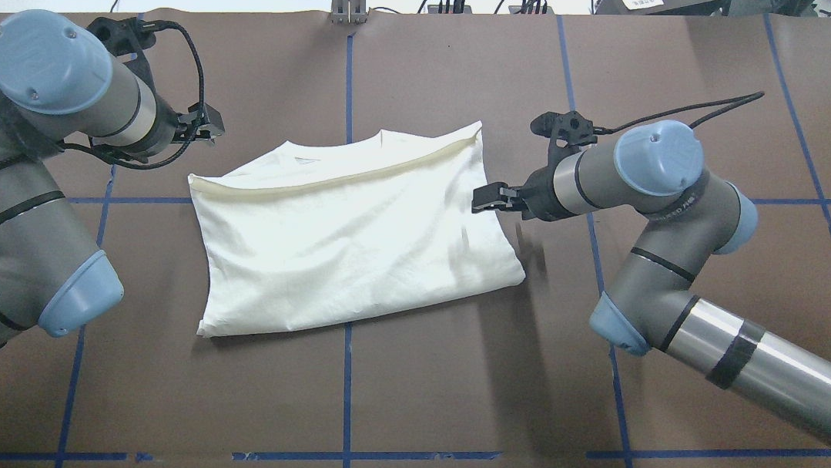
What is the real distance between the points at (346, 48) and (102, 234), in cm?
55.1
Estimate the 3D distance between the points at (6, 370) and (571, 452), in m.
0.827
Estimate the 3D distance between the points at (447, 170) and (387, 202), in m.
0.113
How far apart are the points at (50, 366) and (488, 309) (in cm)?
66.1
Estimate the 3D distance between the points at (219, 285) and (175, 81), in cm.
41.6
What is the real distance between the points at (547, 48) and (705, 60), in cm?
29.8
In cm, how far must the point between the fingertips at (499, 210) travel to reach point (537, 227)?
8.7
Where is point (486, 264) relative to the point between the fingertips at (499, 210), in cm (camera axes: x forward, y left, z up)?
-1.8, 2.5, -8.6
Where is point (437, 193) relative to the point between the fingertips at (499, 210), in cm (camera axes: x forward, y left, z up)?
3.0, 9.4, 3.1
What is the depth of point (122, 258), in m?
0.855
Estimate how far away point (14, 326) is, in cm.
46.0
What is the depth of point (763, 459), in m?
0.762
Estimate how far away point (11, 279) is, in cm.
44.2
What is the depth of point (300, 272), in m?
0.824
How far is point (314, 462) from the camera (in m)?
0.756
